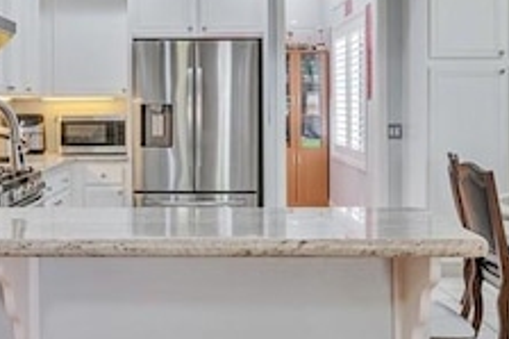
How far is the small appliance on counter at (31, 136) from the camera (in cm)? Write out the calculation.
Endpoints: (30, 113), (34, 155)
Actual span ~ 30.2 cm
Span in the image = sqrt((34 - 30)**2 + (155 - 113)**2) = 42 px
Focal length ~ 720 px
Distance = focal length * actual span / span in the image = 720 * 30.2 / 42 = 517.7 cm
